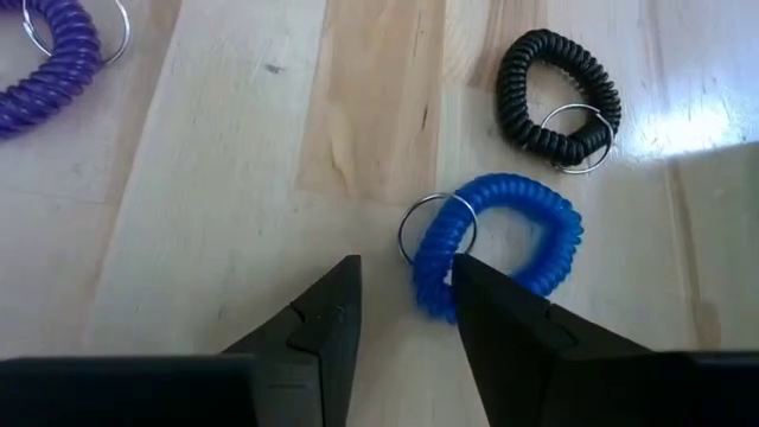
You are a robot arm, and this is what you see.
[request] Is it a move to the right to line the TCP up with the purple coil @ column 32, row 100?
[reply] No
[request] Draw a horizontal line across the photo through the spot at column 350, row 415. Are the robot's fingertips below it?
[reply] No.
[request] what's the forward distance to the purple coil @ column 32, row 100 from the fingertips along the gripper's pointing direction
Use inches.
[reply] Still 0.2 in.
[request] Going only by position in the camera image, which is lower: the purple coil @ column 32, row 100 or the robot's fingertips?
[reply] In the camera image, the robot's fingertips appear lower than the purple coil @ column 32, row 100.
